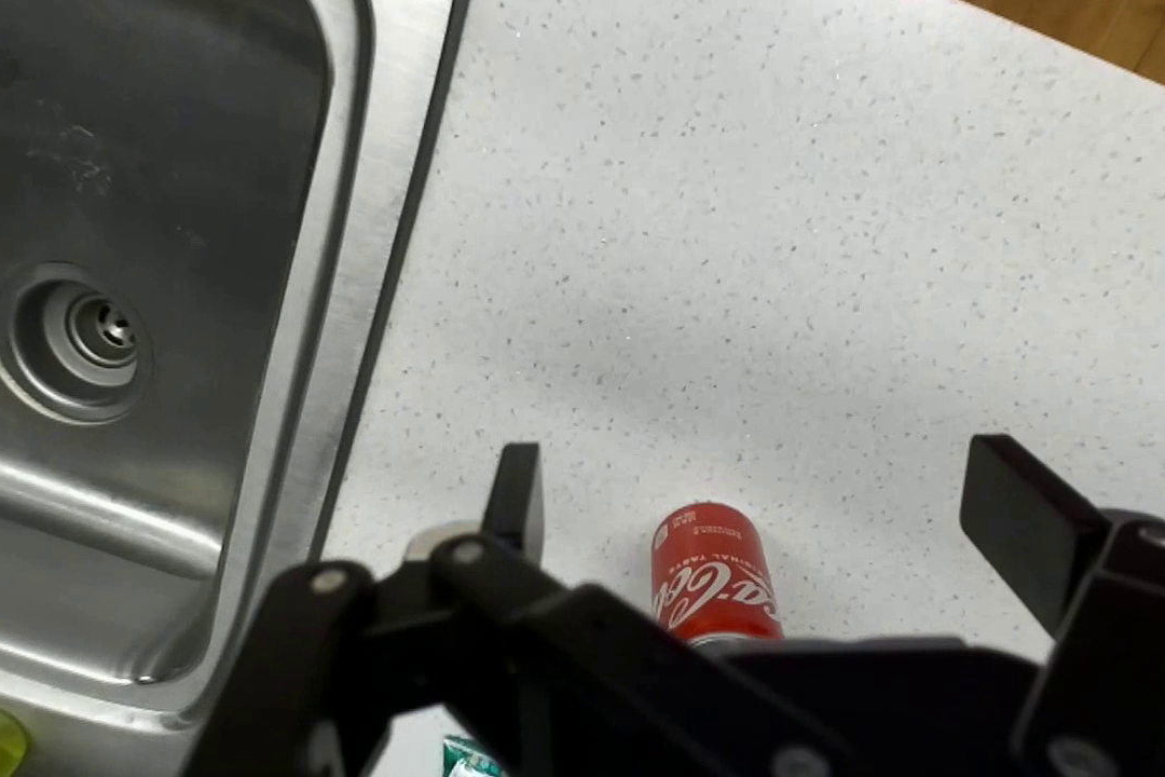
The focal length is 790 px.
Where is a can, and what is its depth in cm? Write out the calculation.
Pixel: (711, 572)
Opposite edges: (650, 574), (767, 569)
Span in pixels = sqrt((767 - 650)**2 + (574 - 569)**2) = 117 px
Physical span ~ 5.4 cm
Depth = focal length * physical span / span in pixels = 790 * 5.4 / 117 = 36.5 cm
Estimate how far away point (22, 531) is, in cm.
54.1
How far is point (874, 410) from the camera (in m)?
0.379
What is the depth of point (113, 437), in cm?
55.1
